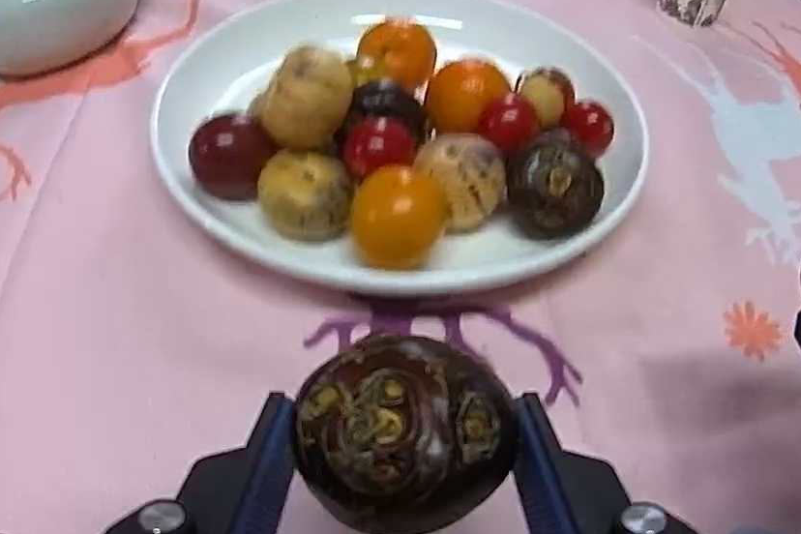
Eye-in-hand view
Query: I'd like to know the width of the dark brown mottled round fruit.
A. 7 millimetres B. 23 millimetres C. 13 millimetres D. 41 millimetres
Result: D. 41 millimetres
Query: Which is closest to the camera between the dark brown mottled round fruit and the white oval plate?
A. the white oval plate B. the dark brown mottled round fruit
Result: B. the dark brown mottled round fruit
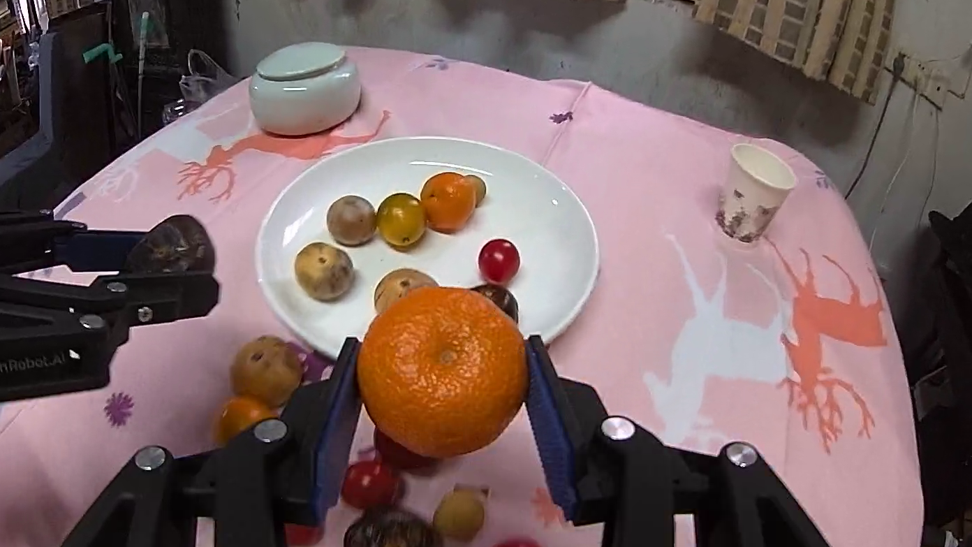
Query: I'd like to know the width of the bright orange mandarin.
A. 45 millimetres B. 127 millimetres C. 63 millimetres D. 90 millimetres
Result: A. 45 millimetres
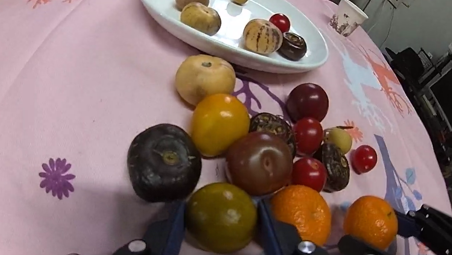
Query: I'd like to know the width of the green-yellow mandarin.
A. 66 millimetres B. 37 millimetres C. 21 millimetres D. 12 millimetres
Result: B. 37 millimetres
